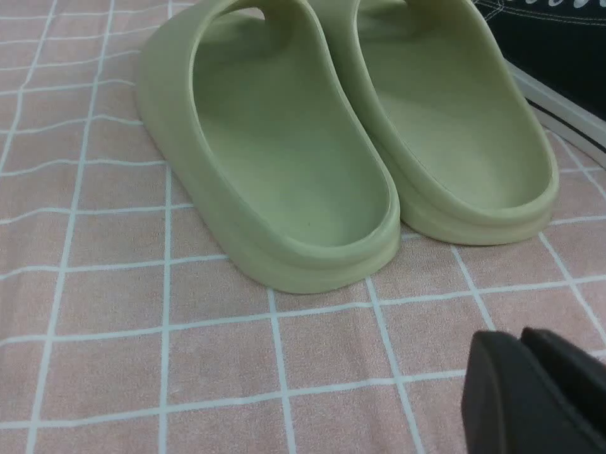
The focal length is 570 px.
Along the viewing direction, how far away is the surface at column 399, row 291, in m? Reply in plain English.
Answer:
Along the camera's viewing axis, the surface at column 399, row 291 is 0.310 m out.
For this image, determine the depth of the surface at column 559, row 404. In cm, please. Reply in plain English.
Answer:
The distance from the camera to the surface at column 559, row 404 is 8.7 cm.
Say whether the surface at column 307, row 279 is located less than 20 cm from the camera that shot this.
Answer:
No
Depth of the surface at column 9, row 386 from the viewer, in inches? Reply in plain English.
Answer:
The surface at column 9, row 386 has a depth from the camera of 10.2 in.
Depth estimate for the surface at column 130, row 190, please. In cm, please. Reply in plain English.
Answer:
The depth of the surface at column 130, row 190 is 36.2 cm.
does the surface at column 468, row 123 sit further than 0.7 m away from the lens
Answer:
No
